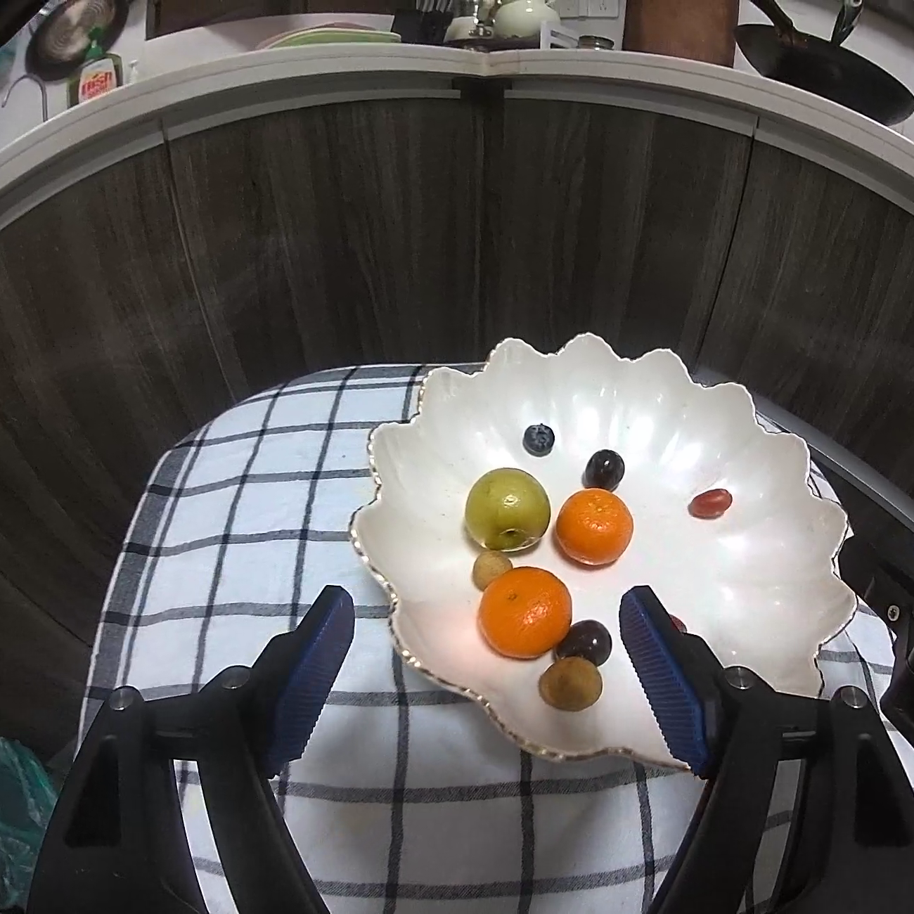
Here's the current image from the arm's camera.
Query: Seen from the camera, which is farther off, the blue-checked cloth or the green fruit at (509, 505)? Reply in plain English.
Result: Comparing how far the blue-checked cloth and the green fruit at (509, 505) are from the camera, the farther is the green fruit.
Query: Grasp planning: width of the green fruit at (509, 505)? Reply in plain English.
Result: The width of the green fruit at (509, 505) is 4.7 centimetres.
Query: Ranking the white scalloped bowl and the blueberry at (540, 436) by distance from the camera, which comes out farther? Reply in plain English.
Result: Depth comparison of the white scalloped bowl and the blueberry at (540, 436): the farther is the blueberry.
